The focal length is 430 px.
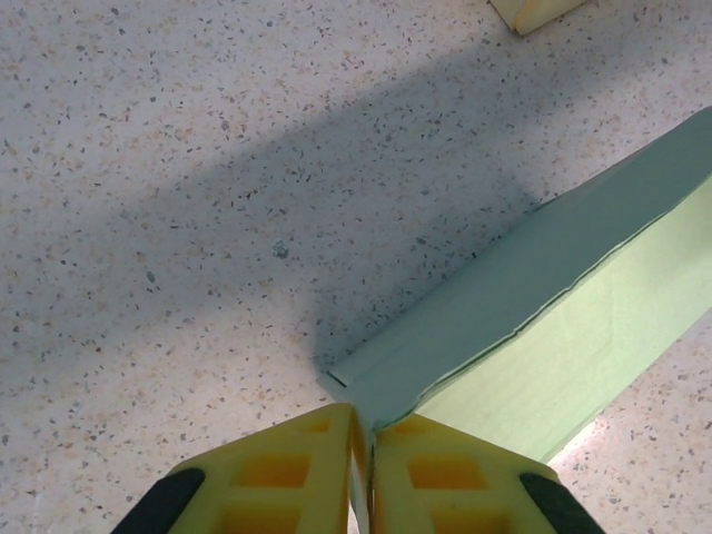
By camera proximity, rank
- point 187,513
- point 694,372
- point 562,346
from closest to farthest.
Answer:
point 187,513
point 562,346
point 694,372

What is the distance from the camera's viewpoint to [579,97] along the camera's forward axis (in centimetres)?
24.8

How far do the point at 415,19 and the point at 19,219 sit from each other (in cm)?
23.1

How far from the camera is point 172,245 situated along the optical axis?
213 mm

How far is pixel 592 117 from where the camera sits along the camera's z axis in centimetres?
24.8

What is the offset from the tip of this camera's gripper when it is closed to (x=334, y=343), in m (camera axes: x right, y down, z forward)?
(-0.012, 0.004, 0.122)

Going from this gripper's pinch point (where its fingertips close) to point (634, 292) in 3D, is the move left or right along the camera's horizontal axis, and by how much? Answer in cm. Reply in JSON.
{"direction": "right", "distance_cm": 7.4}

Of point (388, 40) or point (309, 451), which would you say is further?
point (388, 40)

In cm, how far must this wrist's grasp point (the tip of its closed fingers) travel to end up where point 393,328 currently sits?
12.0

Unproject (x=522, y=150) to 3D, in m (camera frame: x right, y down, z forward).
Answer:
(0.093, -0.064, 0.240)

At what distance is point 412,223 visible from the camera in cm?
22.8

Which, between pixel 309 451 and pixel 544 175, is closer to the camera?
pixel 309 451

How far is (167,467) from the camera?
0.656 feet

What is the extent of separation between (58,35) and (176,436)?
0.211m

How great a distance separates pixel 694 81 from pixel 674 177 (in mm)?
200

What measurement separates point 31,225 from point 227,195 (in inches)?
3.70

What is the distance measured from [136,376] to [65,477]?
0.174ft

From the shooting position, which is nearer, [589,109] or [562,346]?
[562,346]

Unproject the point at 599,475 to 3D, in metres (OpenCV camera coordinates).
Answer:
(0.125, 0.108, 0.221)

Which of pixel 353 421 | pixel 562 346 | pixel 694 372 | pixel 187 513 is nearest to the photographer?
pixel 187 513

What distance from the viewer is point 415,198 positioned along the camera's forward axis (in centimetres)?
23.0

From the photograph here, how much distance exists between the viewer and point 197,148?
22.1cm

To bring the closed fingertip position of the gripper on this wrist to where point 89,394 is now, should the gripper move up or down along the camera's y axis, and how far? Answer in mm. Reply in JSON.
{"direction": "down", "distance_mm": 26}

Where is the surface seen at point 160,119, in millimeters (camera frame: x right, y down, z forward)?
(-100, -75, 220)

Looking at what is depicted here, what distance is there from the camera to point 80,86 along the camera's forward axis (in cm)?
21.8

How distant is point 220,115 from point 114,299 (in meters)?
0.107

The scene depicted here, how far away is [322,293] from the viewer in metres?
0.218
